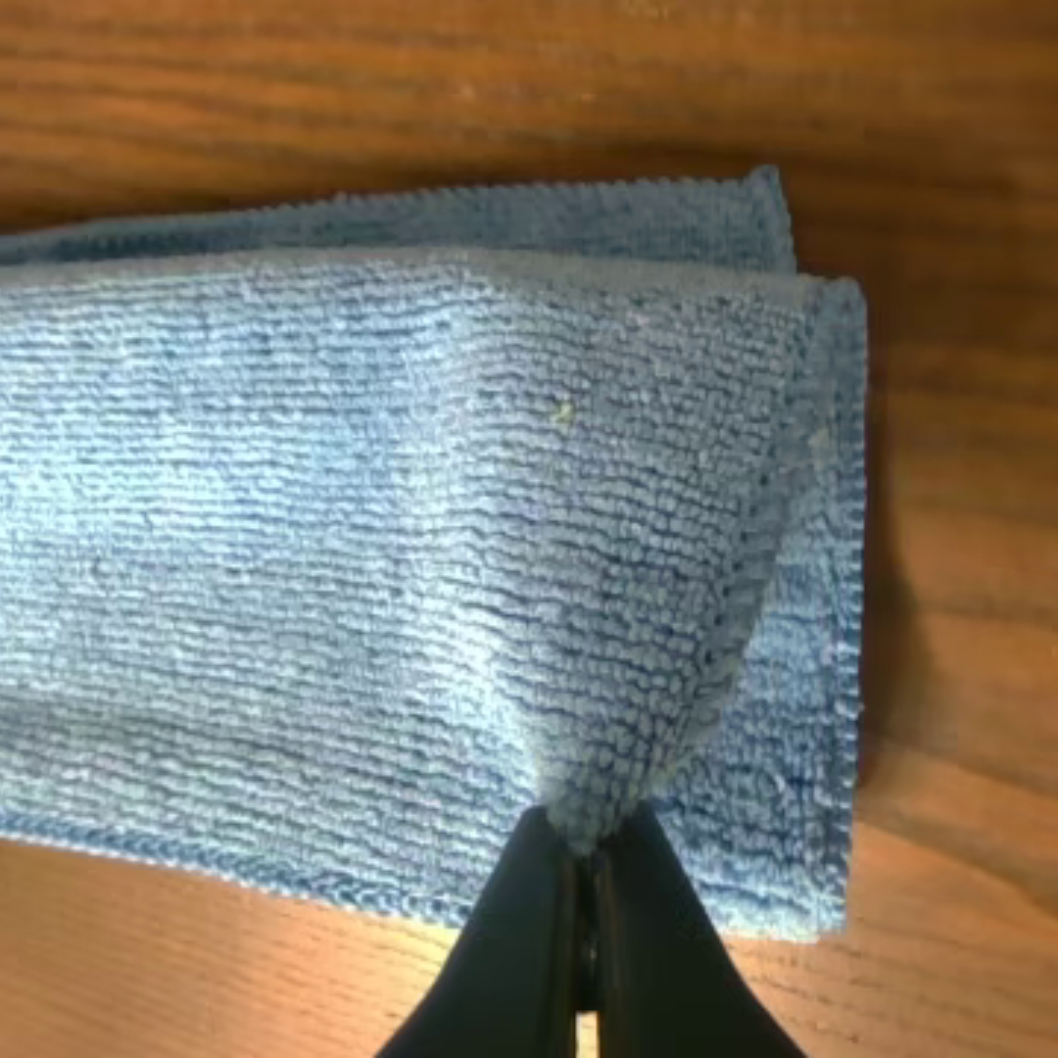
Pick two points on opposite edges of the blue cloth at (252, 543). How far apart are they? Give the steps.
Actual span ≈ 10.7 cm
Endpoints: (252, 213), (252, 883)
Span in pixels = 883 − 213 = 670 px
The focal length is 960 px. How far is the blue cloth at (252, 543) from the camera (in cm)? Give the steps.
Distance from the camera = focal length × actual span ÷ span in pixels = 960 × 10.7 ÷ 670 = 15.3 cm
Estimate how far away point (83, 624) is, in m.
0.16
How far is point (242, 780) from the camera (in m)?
0.15
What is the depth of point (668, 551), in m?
0.10
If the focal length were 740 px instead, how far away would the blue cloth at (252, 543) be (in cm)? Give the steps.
Distance from the camera = focal length × actual span ÷ span in pixels = 740 × 10.7 ÷ 670 = 11.8 cm
